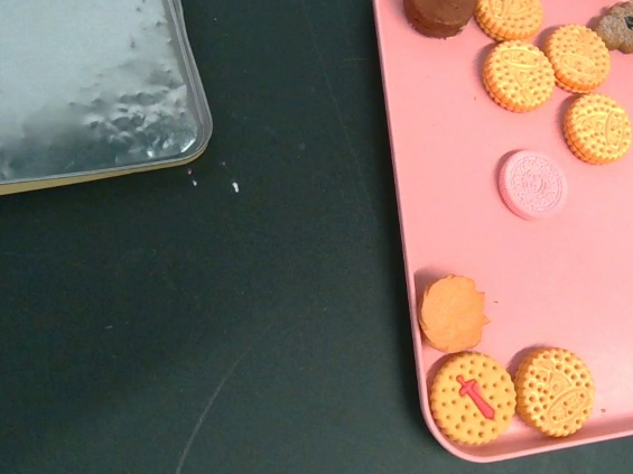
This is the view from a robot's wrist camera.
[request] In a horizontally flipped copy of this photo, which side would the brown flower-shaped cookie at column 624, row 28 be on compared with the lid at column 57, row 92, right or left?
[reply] left
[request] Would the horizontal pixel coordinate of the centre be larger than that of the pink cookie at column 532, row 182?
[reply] no
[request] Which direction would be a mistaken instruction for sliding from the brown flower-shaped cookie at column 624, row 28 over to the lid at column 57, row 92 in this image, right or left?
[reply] right
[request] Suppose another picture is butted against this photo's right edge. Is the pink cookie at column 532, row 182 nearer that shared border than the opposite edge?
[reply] yes
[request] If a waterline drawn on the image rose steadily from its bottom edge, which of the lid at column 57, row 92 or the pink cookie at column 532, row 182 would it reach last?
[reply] the lid
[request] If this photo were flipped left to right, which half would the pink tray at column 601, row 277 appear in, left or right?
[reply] left
